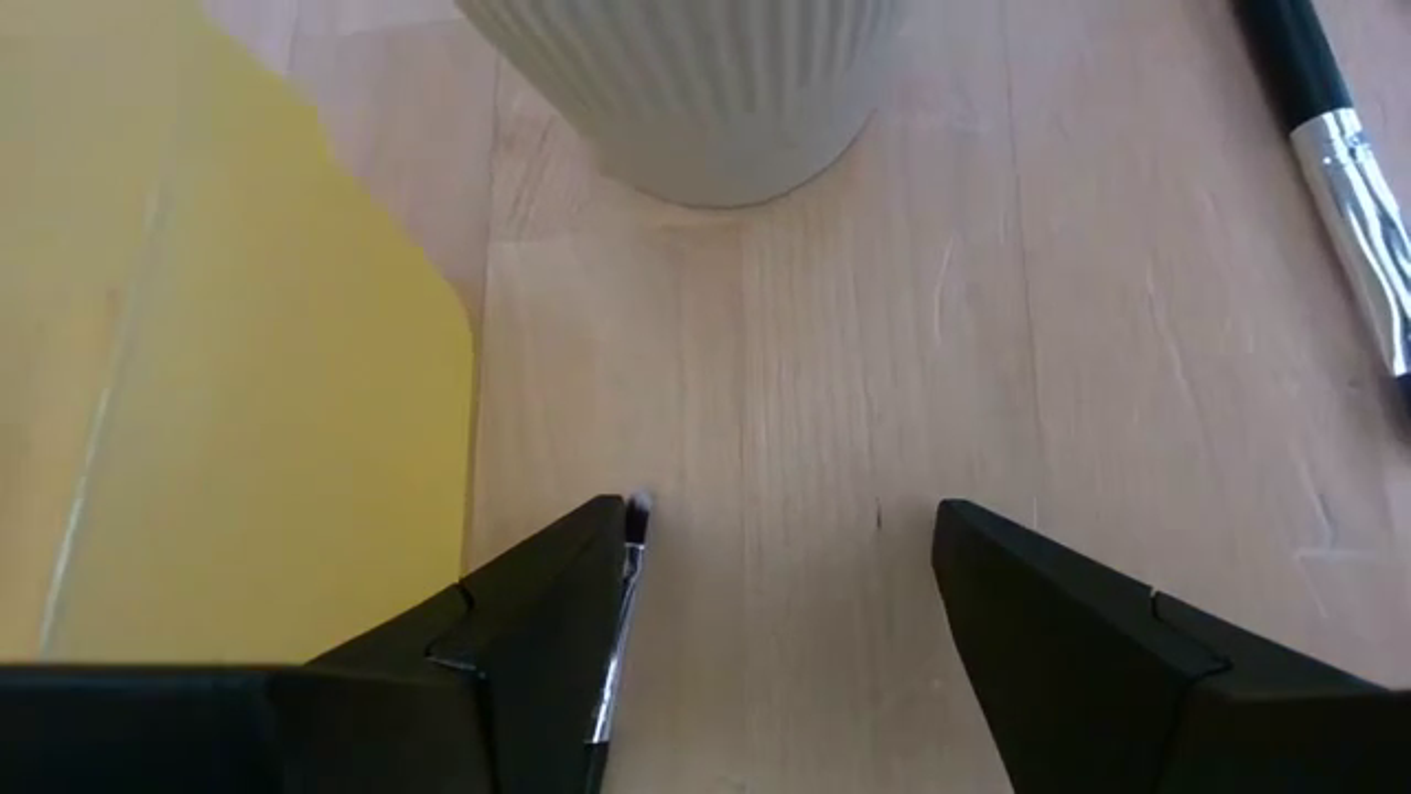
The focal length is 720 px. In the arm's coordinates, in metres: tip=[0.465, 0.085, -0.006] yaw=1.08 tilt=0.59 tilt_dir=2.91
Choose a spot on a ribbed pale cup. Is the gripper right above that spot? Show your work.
Ribbed pale cup: pixel (777, 58)
Going straight down, the gripper lands at: (783, 531)
Gap right in the image ≈ 0.004 m
Gap up in the image ≈ 0.054 m
Image right, in the arm's axes = (cos(yaw), sin(yaw)) = (cos(1.08), sin(1.08)) = (0.471, 0.882)
Image up, in the arm's axes = (-sin(yaw), cos(yaw)) = (-0.882, 0.471)
Move = gap right · image right + gap up · image up = 0.004 · (0.471, 0.882) + 0.054 · (-0.882, 0.471) = (-0.046, 0.029) m
Target = tip + move = (0.465, 0.085) + (-0.046, 0.029) = (0.419, 0.114) m
Length of the move = √((-0.046)² + 0.029²) = 0.054 m
Lined up (within 0.02 m)? 0.054 ≥ 0.02, so no
